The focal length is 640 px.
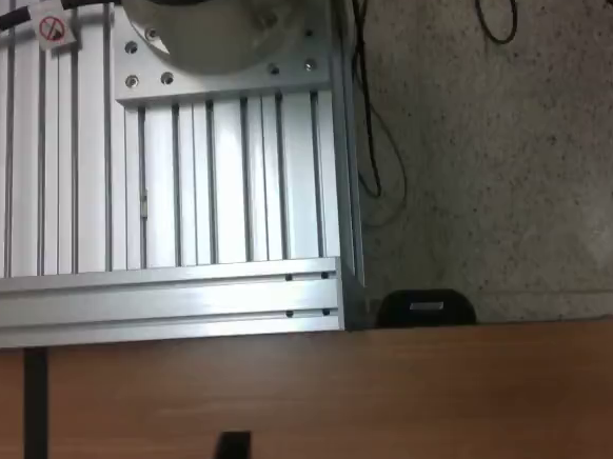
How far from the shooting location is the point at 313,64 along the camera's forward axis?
47.4cm

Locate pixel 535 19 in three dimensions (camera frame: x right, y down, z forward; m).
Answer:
(0.414, -0.380, 1.173)

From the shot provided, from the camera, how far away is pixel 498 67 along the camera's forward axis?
117.1 cm

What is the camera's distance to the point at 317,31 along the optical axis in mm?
477

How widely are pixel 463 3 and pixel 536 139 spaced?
0.286 m

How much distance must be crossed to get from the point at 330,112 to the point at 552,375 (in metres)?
0.261

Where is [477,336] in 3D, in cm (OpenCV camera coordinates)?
(13.3, 8.3, 50.3)

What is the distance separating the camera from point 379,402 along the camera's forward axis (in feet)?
1.648

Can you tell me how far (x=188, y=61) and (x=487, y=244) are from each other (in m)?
0.792

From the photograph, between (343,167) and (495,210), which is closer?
(343,167)

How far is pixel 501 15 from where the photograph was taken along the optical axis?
3.877 feet

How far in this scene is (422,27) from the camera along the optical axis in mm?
1195

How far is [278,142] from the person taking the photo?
482 millimetres

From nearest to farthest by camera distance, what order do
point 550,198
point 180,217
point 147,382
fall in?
point 180,217 → point 147,382 → point 550,198

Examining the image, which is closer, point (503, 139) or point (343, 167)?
point (343, 167)

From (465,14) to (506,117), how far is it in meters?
0.209

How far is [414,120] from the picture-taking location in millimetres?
1174

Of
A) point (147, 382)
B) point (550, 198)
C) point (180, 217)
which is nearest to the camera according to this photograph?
point (180, 217)

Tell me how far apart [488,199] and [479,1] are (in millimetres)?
370

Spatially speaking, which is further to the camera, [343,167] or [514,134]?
[514,134]

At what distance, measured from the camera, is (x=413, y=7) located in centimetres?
120.1

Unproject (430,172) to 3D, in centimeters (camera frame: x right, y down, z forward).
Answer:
(22.3, -10.3, 115.9)

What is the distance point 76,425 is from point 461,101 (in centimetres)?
89.0
